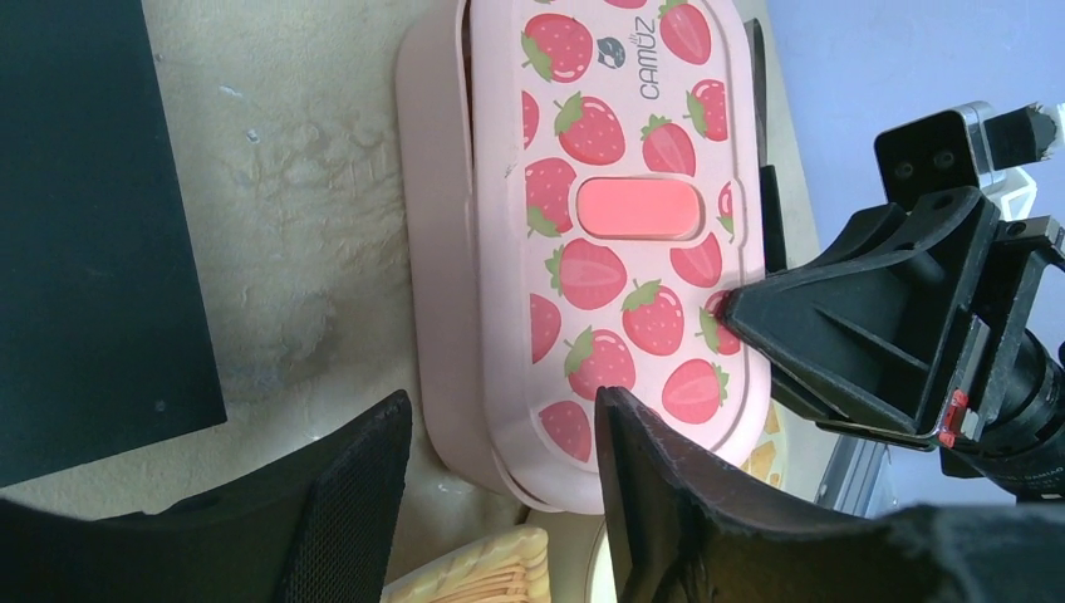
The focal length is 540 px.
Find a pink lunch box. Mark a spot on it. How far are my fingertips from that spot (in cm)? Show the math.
Where the fingertips would meet: pixel (511, 395), depth ≈ 14.8 cm
Pink lunch box: pixel (574, 101), depth ≈ 16.6 cm
Forward = object depth - fingertip depth = 16.6 - 14.8 = 1.8 cm
Right of the fingertips ≈ 1.8 cm
Down from the fingertips ≈ -8.7 cm
Distance = √(forward² + right² + down²) = √(1.8² + 1.8² + (-8.7)²) = 9.1 cm
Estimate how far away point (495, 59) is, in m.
0.16
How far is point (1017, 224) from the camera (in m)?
0.20
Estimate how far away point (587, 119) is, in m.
0.17
